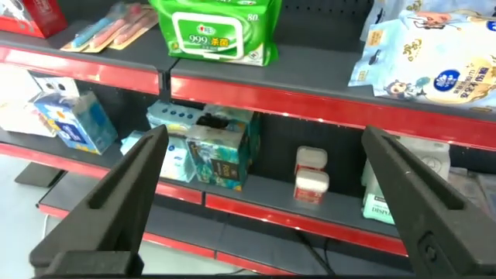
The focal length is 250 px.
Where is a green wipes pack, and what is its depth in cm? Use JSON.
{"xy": [219, 29], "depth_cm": 38.7}
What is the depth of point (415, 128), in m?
0.367
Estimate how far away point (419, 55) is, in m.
0.312
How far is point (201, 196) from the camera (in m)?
0.699
